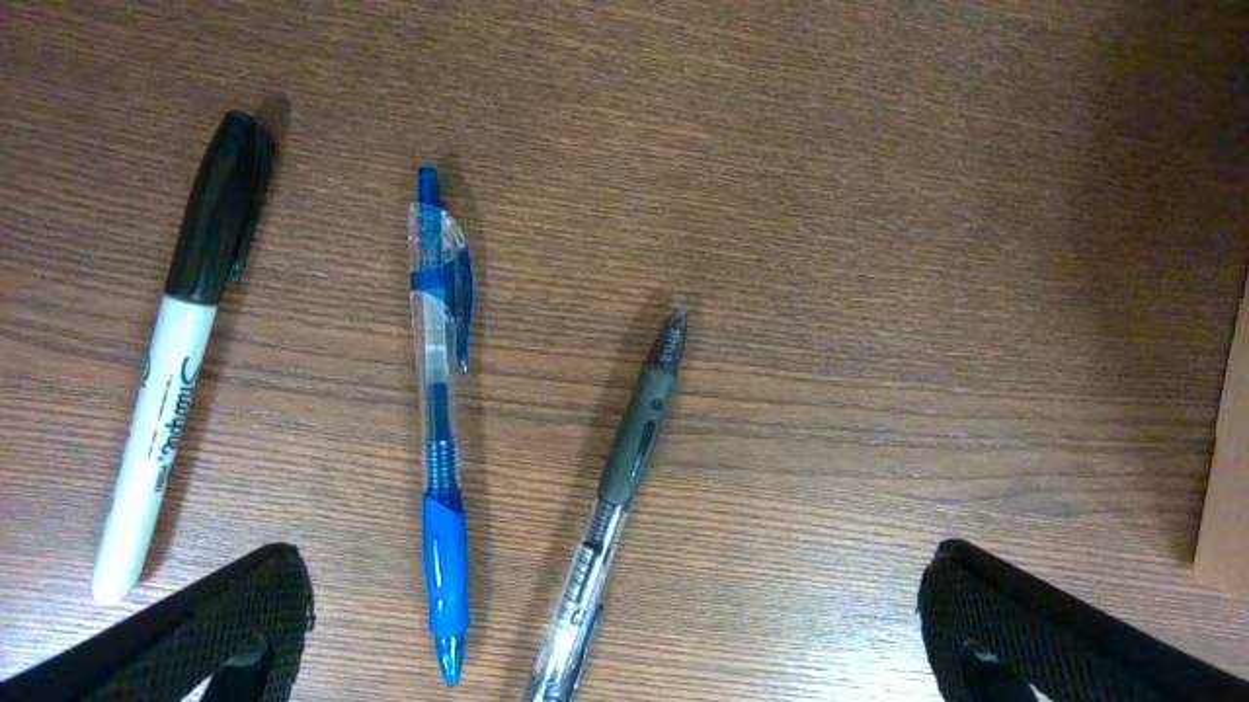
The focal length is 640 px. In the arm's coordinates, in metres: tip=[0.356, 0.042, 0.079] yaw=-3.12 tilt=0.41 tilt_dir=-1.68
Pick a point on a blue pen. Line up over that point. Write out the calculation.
Blue pen: at (440, 422)
Going straight down, the gripper lands at: (606, 458)
Error right in the image ≈ -0.046 m
Error up in the image ≈ 0.010 m
Image right, in the arm's axes = (cos(yaw), sin(yaw)) = (cos(-3.12), sin(-3.12)) = (-1.000, -0.022)
Image up, in the arm's axes = (-sin(yaw), cos(yaw)) = (0.022, -1.000)
Move = error right × image right + error up × image up = -0.046 × (-1.000, -0.022) + 0.010 × (0.022, -1.000) = (0.046, -0.009) m
Goal = tip + move = (0.356, 0.042) + (0.046, -0.009) = (0.402, 0.033) m
Distance to move = √(0.046² + (-0.009)²) = 0.047 m
Lined up before moving (within 0.02 m)? 0.047 ≥ 0.02, so no
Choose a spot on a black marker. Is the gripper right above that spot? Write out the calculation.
Black marker: at (186, 351)
Going straight down, the gripper lands at: (606, 458)
Error right in the image ≈ -0.109 m
Error up in the image ≈ 0.029 m
Image right, in the arm's axes = (cos(yaw), sin(yaw)) = (cos(-3.12), sin(-3.12)) = (-1.000, -0.022)
Image up, in the arm's axes = (-sin(yaw), cos(yaw)) = (0.022, -1.000)
Move = error right × image right + error up × image up = -0.109 × (-1.000, -0.022) + 0.029 × (0.022, -1.000) = (0.110, -0.027) m
Goal = tip + move = (0.356, 0.042) + (0.110, -0.027) = (0.466, 0.015) m
Distance to move = √(0.110² + (-0.027)²) = 0.113 m
Lined up (within 0.02 m)? 0.113 ≥ 0.02, so no
